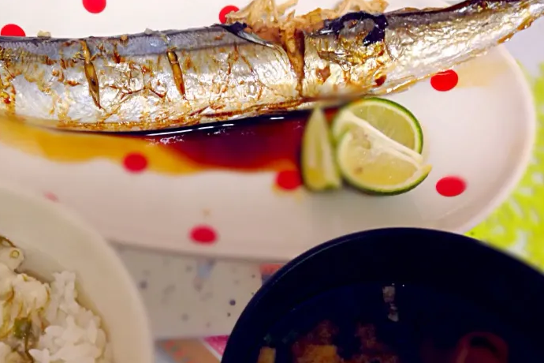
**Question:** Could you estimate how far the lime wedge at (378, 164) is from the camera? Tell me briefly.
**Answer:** Roughly 27.9 centimeters from the viewpoint.

